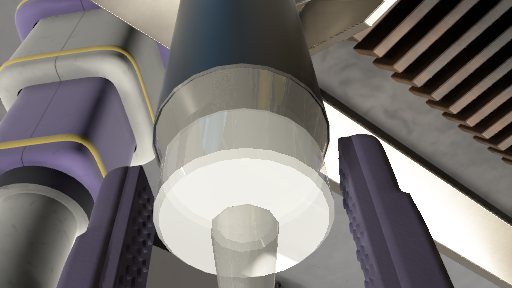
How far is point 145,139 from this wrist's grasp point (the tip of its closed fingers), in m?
0.64

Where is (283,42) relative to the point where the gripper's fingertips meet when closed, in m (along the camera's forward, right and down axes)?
(0.011, 0.011, -0.037)

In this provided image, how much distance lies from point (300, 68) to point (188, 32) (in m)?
0.04

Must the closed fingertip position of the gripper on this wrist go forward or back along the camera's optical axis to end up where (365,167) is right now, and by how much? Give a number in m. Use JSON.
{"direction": "back", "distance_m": 0.018}

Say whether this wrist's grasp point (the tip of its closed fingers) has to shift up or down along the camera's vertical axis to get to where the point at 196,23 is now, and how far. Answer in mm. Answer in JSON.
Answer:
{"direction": "up", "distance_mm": 46}

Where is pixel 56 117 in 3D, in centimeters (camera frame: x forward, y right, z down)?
(61.1, -24.9, -3.3)

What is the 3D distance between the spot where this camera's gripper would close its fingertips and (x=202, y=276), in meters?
1.70

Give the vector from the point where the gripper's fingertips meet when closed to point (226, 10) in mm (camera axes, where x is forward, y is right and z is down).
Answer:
(22, -6, -49)

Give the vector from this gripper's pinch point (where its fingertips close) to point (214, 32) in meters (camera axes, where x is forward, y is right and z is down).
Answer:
(0.010, -0.009, -0.040)

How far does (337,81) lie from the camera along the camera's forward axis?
46.4 cm

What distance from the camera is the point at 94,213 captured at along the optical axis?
113mm

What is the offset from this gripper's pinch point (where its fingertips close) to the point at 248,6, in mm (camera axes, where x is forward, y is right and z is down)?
(24, 1, -51)

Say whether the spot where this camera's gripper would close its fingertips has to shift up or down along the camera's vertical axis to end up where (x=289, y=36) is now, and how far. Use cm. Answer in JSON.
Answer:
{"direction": "up", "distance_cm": 4.1}

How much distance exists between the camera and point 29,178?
21.26 inches

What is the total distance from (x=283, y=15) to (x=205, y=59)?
43mm

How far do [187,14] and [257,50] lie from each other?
46 mm

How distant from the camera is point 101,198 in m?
0.12

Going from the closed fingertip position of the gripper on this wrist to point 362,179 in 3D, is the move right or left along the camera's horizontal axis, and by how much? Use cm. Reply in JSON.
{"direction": "right", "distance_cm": 2.7}

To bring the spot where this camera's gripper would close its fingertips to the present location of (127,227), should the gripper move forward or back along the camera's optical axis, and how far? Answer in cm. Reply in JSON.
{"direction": "back", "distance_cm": 2.2}

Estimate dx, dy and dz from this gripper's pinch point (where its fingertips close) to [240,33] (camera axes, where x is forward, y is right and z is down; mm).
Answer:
(7, -1, -39)
